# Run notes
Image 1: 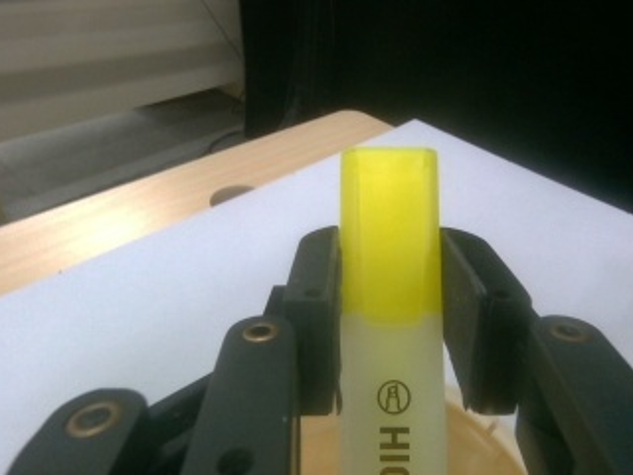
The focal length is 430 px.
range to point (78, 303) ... 0.267m
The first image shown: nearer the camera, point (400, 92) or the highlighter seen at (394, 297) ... the highlighter seen at (394, 297)
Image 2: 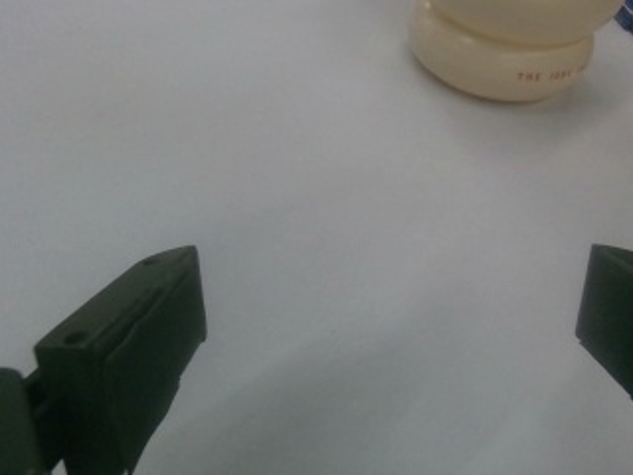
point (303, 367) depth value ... 0.138m
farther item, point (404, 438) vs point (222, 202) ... point (222, 202)
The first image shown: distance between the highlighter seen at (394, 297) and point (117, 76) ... 1.517m
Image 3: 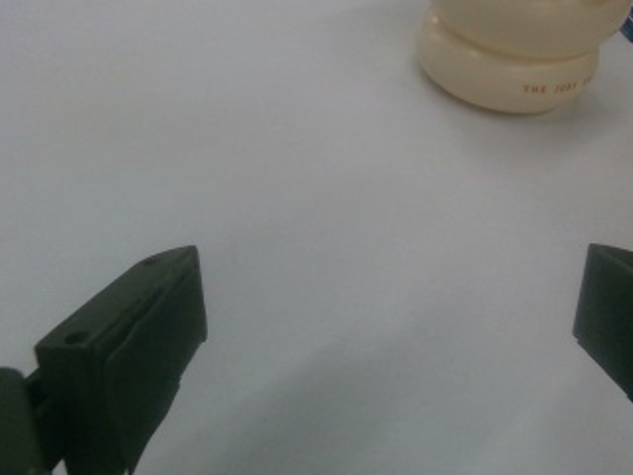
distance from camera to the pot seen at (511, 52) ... 0.201m
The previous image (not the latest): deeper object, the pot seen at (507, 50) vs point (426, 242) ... the pot seen at (507, 50)
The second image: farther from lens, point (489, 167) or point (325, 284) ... point (489, 167)
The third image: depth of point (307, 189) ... 0.193m
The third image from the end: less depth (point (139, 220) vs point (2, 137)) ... point (139, 220)
